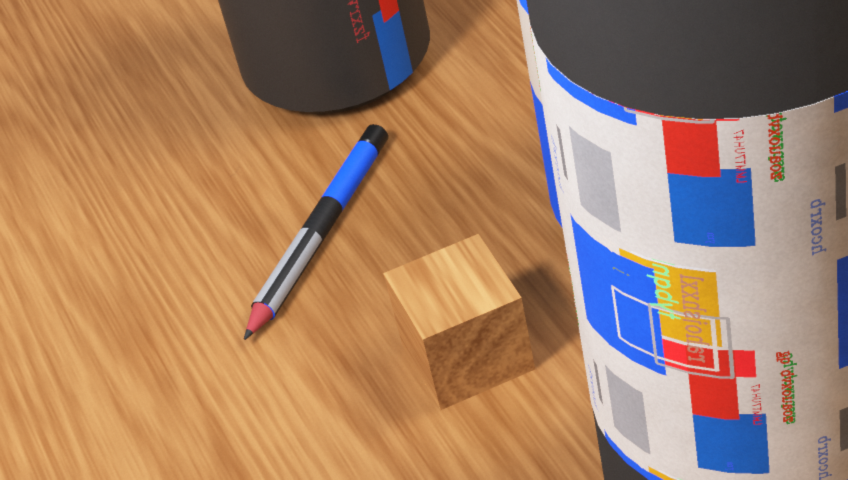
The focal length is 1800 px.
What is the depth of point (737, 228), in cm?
32.9
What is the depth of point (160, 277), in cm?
53.0
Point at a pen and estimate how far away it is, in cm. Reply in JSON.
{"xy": [316, 228], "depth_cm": 52.4}
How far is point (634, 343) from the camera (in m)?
0.36
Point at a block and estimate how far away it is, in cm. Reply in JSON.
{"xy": [460, 321], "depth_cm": 45.8}
